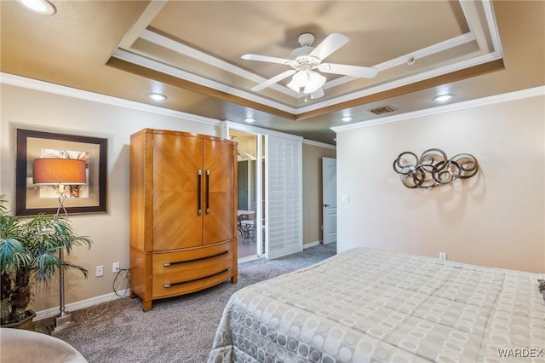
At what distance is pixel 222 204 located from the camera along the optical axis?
3373mm

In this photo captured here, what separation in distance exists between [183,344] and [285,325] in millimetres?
1304

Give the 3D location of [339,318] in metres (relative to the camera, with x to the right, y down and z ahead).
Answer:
(0.33, 0.68, 1.31)

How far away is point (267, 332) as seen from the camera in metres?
1.40

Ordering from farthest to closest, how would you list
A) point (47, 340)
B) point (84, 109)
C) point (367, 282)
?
point (84, 109), point (367, 282), point (47, 340)

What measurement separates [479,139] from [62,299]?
486 cm

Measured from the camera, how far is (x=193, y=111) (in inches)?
140

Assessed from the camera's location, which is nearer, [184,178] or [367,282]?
[367,282]

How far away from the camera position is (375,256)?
2.48m

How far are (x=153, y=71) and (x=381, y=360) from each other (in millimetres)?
2805

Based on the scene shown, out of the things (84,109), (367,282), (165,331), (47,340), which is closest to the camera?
(47,340)

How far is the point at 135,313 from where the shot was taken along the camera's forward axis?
2709mm

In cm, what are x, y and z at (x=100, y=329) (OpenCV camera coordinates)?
(-158, 135, 240)

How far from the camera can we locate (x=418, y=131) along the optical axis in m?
3.70

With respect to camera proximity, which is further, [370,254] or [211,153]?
[211,153]

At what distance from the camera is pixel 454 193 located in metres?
3.38

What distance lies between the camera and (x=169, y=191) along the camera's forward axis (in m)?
2.89

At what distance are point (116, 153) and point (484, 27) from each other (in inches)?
147

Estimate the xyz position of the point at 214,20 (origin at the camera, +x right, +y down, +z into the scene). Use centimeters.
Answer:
(-46, -128, 209)

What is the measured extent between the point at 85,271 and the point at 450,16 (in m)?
3.96

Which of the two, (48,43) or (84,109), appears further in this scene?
(84,109)

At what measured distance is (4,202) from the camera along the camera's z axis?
2406mm

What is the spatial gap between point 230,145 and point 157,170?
1013 mm
